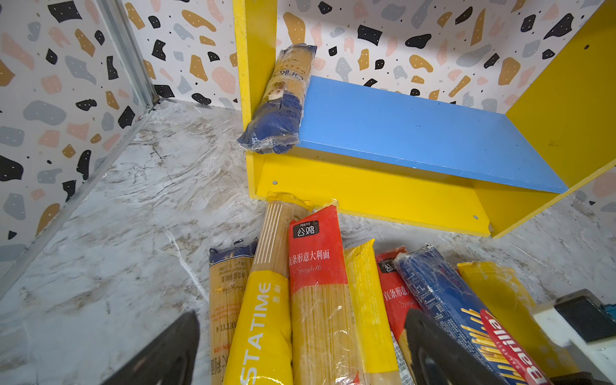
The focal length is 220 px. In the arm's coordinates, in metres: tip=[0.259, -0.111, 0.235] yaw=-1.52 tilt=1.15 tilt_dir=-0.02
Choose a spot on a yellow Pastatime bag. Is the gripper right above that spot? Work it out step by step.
Yellow Pastatime bag: pixel (379, 360)
Spot straight below the gripper: (275, 364)
Offset right in the image ≈ 0.116 m
Offset up in the image ≈ 0.004 m
Image right, in the arm's axes = (cos(yaw), sin(yaw)) = (cos(-1.52), sin(-1.52)) = (0.051, -0.999)
Image up, in the arm's axes = (-sin(yaw), cos(yaw)) = (0.999, 0.051)
Move = offset right × image right + offset up × image up = 0.116 × (0.051, -0.999) + 0.004 × (0.999, 0.051) = (0.010, -0.116) m
Goal = tip + move = (0.259, -0.111) + (0.010, -0.116) = (0.269, -0.227) m
Distance to move = √(0.010² + (-0.116)²) = 0.116 m
Lined up (within 0.02 m)? 0.116 ≥ 0.02, so no
